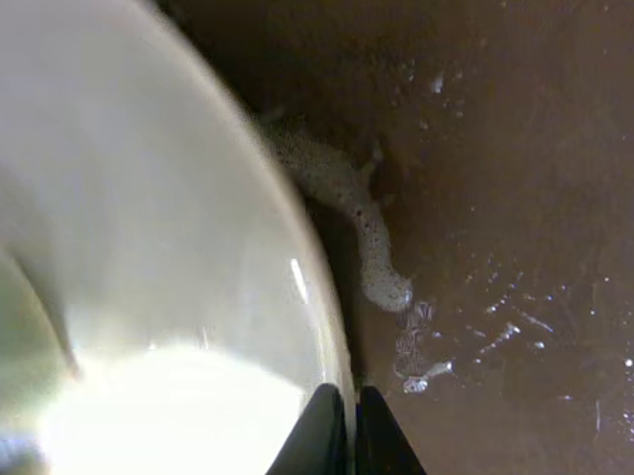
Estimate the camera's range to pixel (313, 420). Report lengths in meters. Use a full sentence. Pixel (313, 420) has a depth from the camera of 0.076 meters.
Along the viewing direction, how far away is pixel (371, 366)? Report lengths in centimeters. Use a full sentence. The estimated depth of pixel (371, 366) from the camera is 9.8 centimeters.
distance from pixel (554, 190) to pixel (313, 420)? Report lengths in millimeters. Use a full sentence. The segment joining pixel (554, 190) and pixel (313, 420) has a length of 56 millimeters.
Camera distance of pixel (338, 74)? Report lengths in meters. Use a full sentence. Pixel (338, 74) appears at a camera distance of 0.079 meters.
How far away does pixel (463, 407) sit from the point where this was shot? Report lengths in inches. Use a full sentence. Looking through the camera, pixel (463, 407) is about 3.7 inches away.
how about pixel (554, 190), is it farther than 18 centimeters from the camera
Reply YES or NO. NO
